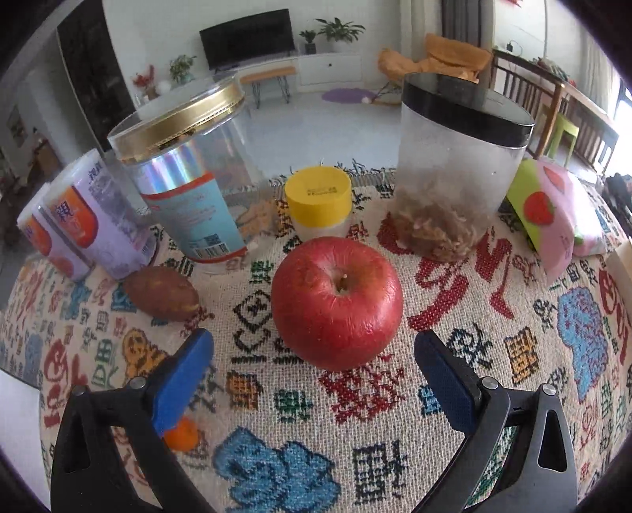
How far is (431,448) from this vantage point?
9.4cm

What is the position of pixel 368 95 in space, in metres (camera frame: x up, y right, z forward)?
(1.438, 0.487, 1.723)

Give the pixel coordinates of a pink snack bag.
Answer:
(553, 213)

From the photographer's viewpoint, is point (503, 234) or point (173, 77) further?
point (173, 77)

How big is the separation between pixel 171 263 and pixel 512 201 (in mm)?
306

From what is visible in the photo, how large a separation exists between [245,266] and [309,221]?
6.1cm

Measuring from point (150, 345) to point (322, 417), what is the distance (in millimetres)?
135

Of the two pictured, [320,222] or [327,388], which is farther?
[320,222]

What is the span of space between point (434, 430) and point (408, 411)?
0.02 metres

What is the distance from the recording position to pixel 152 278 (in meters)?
0.14

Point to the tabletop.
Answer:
(514,355)

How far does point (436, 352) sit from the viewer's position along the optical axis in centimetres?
8.5

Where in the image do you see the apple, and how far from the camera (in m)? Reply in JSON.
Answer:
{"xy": [337, 302], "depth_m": 0.099}

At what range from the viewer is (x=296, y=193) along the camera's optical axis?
15.4 cm

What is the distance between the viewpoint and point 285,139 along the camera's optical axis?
127.2 cm

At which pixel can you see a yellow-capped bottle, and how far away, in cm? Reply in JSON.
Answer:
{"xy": [319, 201], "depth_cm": 14.8}

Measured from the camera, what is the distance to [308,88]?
1870mm

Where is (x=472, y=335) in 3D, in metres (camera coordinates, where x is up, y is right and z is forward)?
(-0.048, 0.104, 0.129)

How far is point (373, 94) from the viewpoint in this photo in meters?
1.74

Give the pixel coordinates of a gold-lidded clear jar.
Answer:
(186, 174)

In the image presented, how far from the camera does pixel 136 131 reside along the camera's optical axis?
0.08m

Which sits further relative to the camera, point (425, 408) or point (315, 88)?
point (315, 88)

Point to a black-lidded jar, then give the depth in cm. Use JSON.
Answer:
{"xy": [458, 166], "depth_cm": 11.2}
